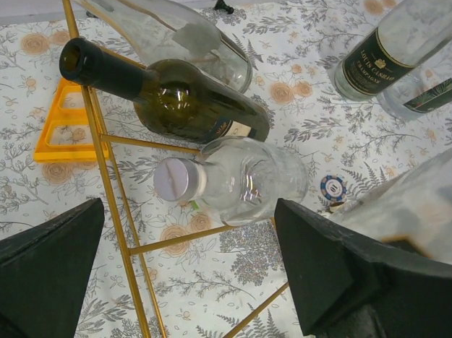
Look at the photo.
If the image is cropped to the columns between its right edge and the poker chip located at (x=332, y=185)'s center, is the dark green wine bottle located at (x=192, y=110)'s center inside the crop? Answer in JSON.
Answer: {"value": "no"}
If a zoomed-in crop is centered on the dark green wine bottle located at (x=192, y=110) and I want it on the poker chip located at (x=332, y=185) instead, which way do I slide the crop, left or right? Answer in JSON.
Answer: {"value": "right"}
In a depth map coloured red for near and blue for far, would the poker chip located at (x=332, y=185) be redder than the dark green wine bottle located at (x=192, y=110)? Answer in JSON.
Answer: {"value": "no"}
